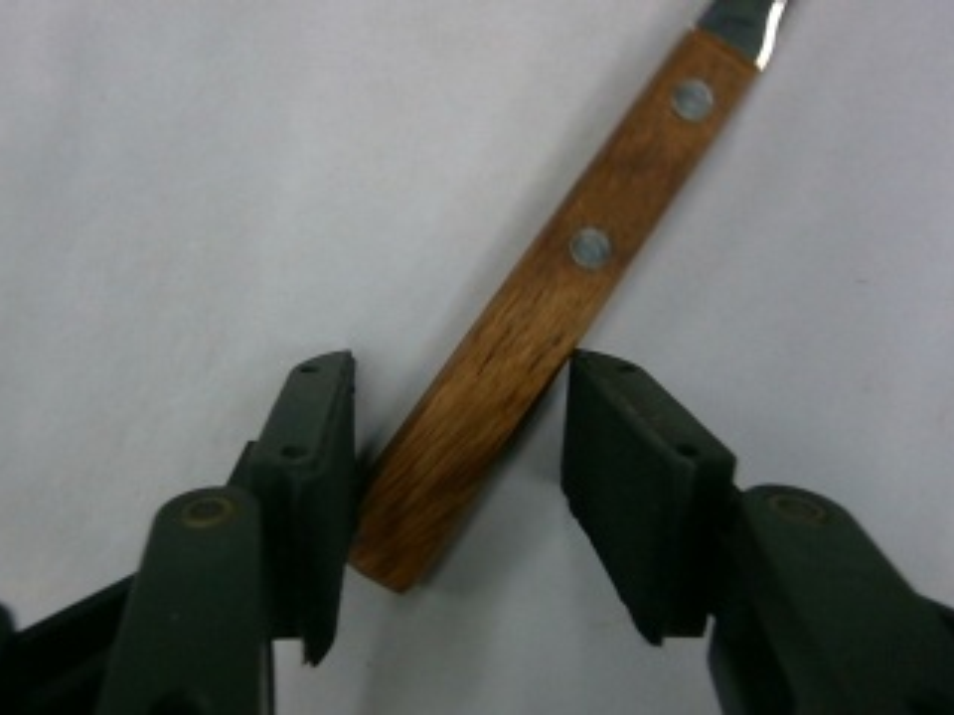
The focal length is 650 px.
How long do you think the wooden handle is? 10 cm
